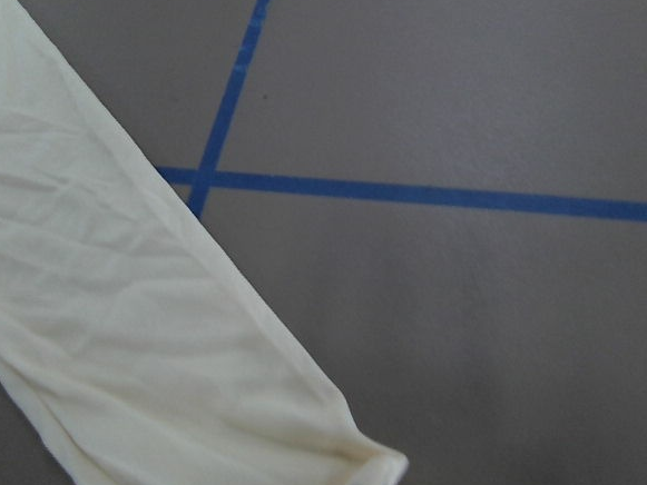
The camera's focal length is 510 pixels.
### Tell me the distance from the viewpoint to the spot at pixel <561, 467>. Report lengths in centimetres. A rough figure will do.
Roughly 19 cm.

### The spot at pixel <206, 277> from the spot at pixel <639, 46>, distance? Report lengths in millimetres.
It's about 259 mm.

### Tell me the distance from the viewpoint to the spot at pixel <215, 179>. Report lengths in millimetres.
Somewhere near 275 mm.

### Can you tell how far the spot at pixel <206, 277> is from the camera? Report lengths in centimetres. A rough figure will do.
About 25 cm from the camera.

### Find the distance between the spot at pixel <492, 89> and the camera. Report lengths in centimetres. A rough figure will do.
Depth: 28 cm.

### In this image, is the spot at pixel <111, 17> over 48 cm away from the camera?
No

